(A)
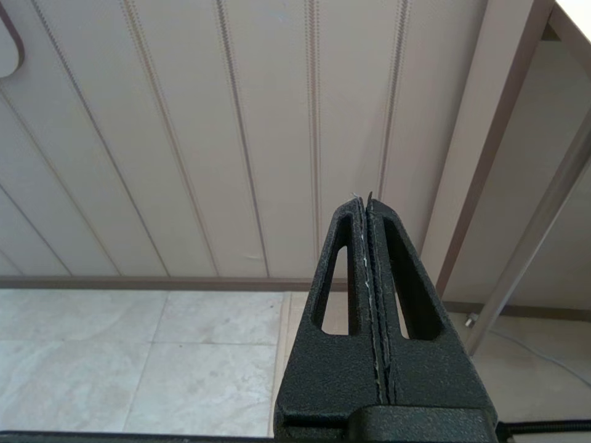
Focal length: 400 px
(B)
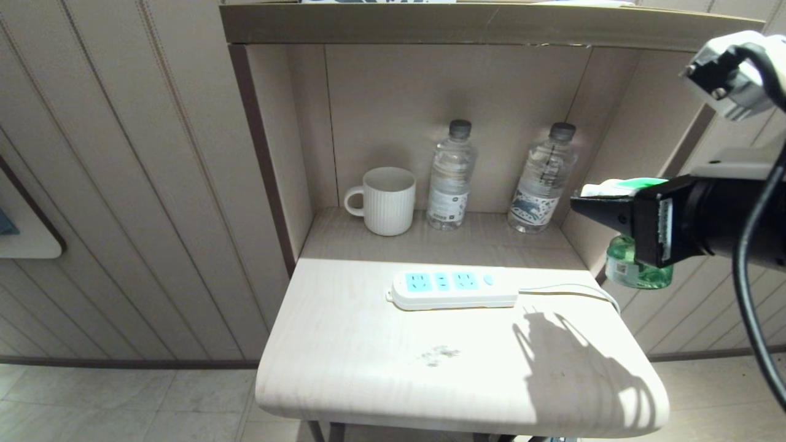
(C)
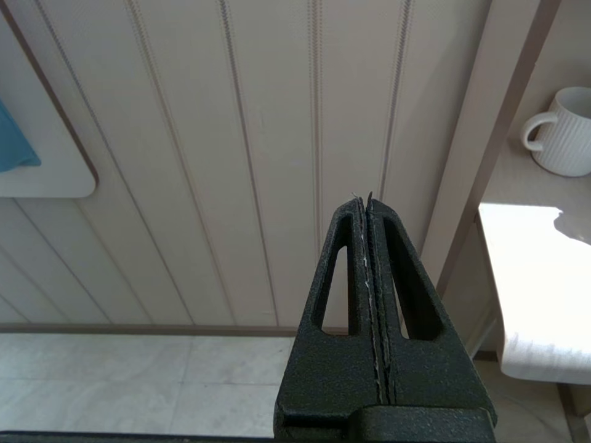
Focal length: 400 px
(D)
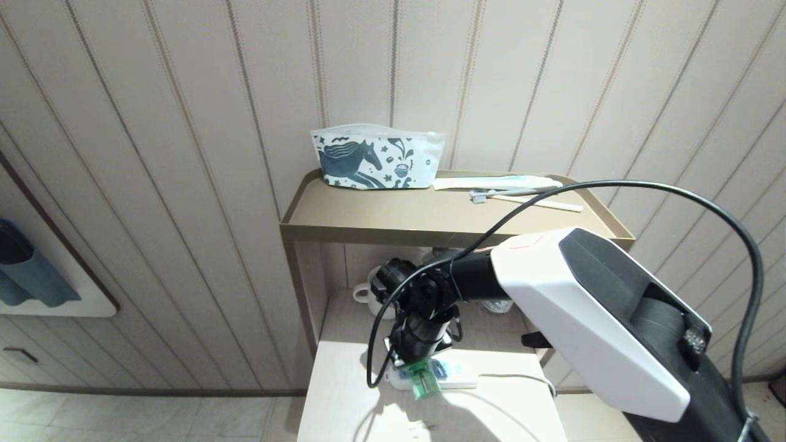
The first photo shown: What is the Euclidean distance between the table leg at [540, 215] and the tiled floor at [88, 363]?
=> The distance of the table leg at [540, 215] from the tiled floor at [88, 363] is about 87.9 cm.
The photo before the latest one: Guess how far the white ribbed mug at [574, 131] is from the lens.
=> The distance between the lens and the white ribbed mug at [574, 131] is 47.8 cm.
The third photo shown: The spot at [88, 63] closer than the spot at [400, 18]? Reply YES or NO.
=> NO.
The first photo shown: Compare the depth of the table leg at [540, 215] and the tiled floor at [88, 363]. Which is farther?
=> Looking at the table leg at [540, 215] and the tiled floor at [88, 363], the one further back is the tiled floor.
